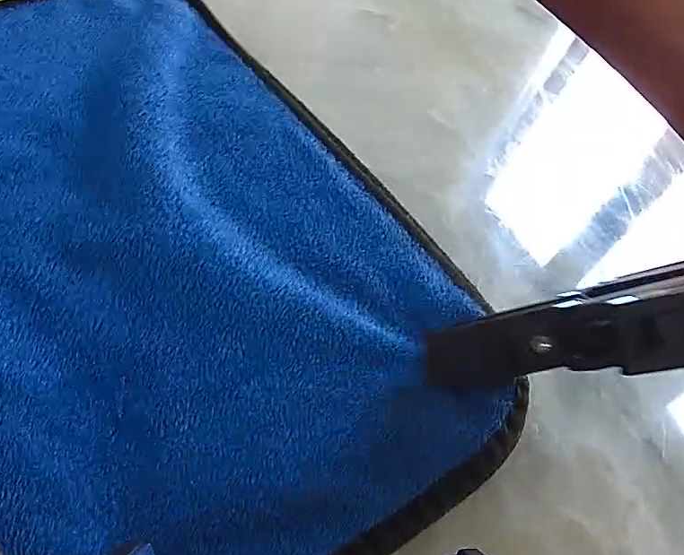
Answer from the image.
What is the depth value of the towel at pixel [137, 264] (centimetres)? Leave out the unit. 20.6
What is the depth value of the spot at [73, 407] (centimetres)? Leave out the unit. 17.1
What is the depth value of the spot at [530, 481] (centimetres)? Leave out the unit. 23.6
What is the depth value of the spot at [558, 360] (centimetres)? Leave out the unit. 19.3
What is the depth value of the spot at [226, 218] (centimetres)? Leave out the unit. 23.3
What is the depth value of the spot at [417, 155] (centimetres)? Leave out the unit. 35.5
